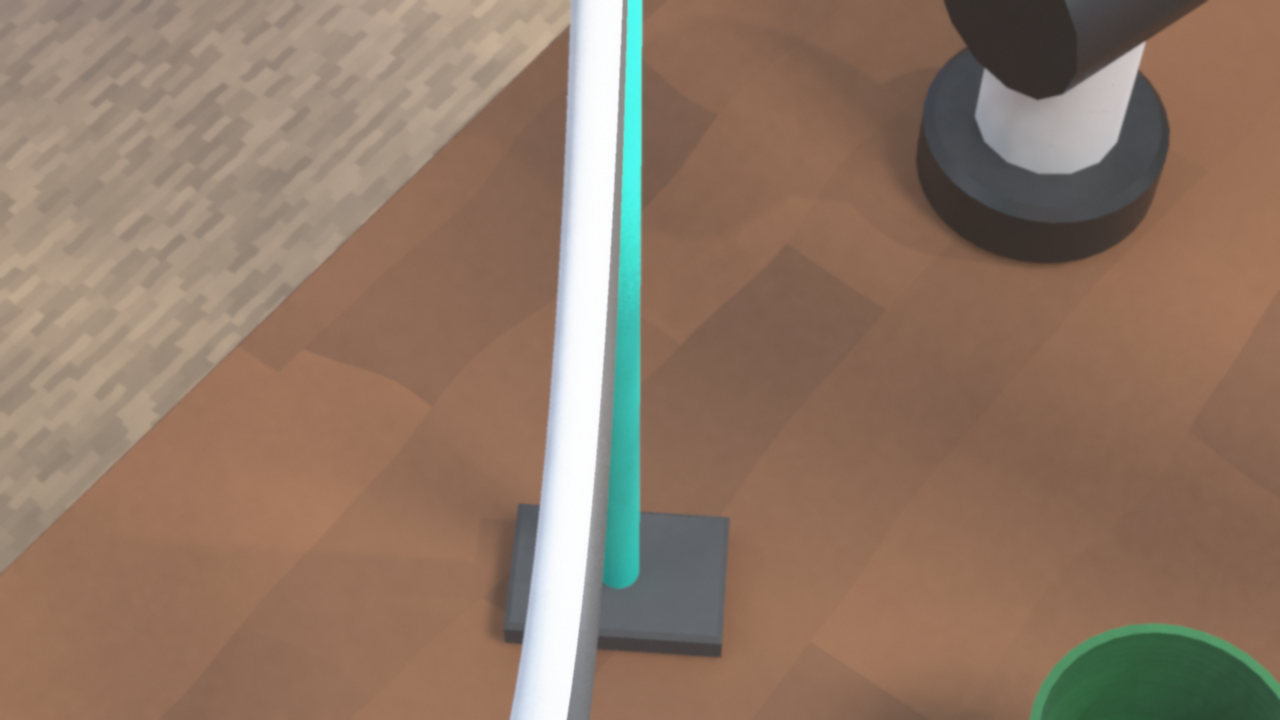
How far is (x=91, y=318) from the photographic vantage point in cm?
170.5

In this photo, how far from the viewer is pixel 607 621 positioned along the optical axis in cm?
79.4

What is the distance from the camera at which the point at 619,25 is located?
499mm

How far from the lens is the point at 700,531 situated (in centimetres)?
81.3

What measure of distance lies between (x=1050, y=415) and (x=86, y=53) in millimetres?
1185

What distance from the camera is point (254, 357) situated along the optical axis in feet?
2.85

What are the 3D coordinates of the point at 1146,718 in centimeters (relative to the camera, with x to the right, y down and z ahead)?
(16.0, 11.3, 72.1)

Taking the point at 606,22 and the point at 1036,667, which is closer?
the point at 606,22

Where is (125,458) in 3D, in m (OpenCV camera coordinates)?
(-0.191, 0.036, 0.846)

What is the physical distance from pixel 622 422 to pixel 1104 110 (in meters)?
0.25

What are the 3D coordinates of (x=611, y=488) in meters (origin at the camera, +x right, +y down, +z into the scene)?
(-0.009, 0.042, 0.741)

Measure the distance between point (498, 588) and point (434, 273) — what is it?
0.460ft

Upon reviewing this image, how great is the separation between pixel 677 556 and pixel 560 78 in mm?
235

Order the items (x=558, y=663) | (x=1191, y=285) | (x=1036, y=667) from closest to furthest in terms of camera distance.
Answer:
(x=558, y=663), (x=1036, y=667), (x=1191, y=285)

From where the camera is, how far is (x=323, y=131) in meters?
1.80

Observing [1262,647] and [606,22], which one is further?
[1262,647]

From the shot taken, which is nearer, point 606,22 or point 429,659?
point 606,22

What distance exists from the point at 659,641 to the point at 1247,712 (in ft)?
0.67

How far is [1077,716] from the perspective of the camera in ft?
2.34

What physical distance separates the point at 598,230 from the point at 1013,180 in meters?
0.40

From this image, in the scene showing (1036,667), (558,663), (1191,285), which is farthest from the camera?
(1191,285)

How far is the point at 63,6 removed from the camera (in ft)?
6.13

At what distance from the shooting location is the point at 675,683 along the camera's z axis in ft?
2.62
